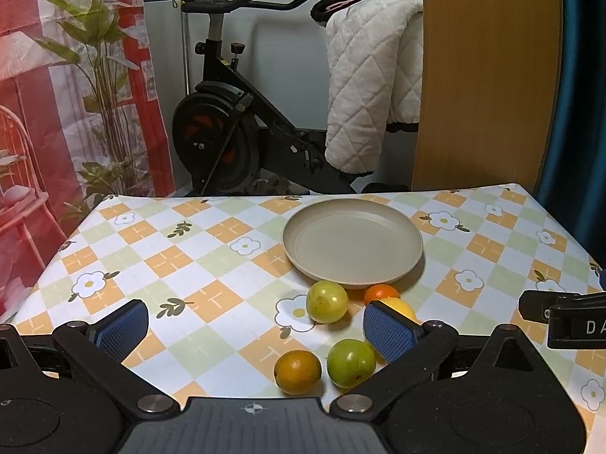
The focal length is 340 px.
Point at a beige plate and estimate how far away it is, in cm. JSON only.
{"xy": [354, 243], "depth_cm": 46.9}
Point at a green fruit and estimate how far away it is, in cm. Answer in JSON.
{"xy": [326, 302], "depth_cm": 34.1}
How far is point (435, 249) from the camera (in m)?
0.443
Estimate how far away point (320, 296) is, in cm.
34.5
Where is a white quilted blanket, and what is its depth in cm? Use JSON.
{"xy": [376, 36], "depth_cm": 72.1}
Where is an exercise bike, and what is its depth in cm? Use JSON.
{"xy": [223, 147], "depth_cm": 137.5}
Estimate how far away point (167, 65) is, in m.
1.477
